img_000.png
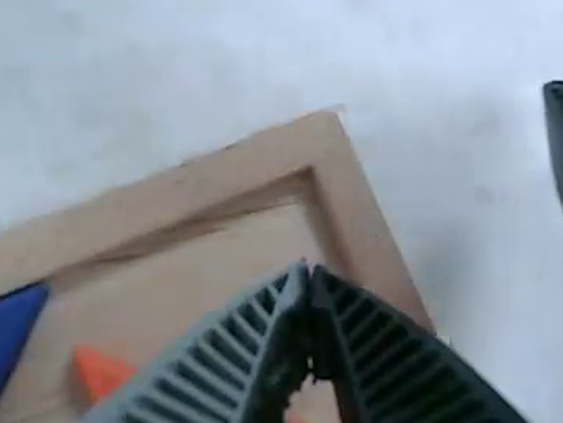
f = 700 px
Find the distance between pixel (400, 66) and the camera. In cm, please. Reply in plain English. About 15.2 cm.
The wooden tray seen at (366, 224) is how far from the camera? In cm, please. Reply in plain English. About 14.1 cm from the camera.
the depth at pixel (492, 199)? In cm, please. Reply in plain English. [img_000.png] Depth: 15.0 cm.
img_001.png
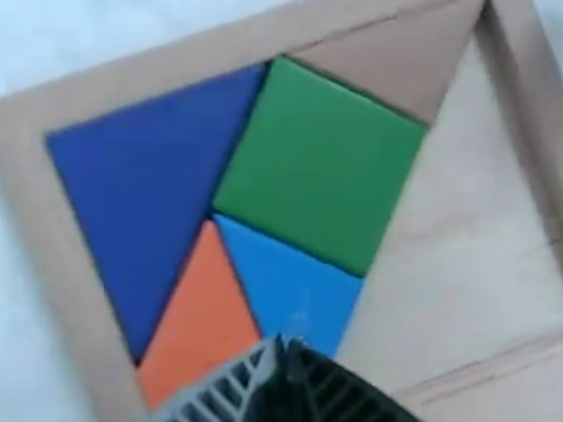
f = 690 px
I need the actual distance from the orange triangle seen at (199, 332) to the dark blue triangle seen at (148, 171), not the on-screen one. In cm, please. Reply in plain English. Around 3.5 cm, point to point.
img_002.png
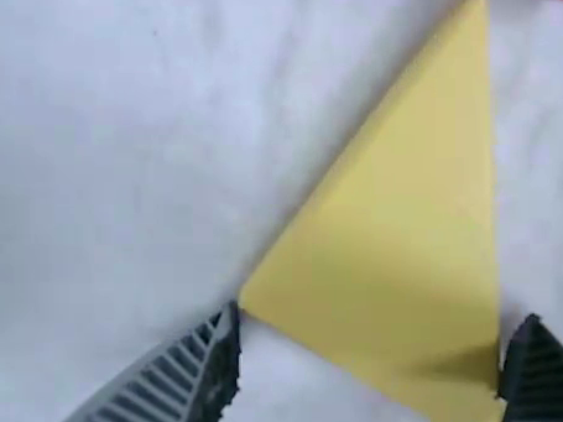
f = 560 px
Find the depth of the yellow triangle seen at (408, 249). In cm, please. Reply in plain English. It's roughly 11.3 cm from the lens.
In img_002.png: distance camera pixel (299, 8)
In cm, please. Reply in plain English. Somewhere near 10.0 cm.
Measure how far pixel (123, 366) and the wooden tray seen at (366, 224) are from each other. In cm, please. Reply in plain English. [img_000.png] roughly 5.3 cm
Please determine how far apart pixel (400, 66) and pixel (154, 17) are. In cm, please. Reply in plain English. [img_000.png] Roughly 5.4 cm.
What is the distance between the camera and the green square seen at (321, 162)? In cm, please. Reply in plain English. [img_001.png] The green square seen at (321, 162) sits about 14.9 cm away.
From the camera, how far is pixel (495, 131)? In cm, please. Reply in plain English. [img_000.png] About 15.2 cm.
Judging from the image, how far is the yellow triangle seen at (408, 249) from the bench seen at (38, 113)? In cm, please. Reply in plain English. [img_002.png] Just about 7.6 cm.
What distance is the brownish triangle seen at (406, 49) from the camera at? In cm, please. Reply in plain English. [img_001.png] The brownish triangle seen at (406, 49) sits about 15.4 cm away.
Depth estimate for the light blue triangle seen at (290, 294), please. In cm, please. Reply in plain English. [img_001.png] Maybe 14.6 cm.
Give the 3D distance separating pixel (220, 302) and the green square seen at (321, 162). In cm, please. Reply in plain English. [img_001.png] Just about 3.7 cm.
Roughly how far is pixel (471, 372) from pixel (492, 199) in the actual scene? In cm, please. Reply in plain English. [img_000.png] Estimated: 6.3 cm.
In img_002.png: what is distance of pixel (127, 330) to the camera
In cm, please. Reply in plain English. 12.1 cm.
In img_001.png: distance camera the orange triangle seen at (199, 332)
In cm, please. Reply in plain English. That's 14.4 cm.
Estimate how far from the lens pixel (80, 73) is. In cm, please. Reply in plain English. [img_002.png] 10.3 cm.
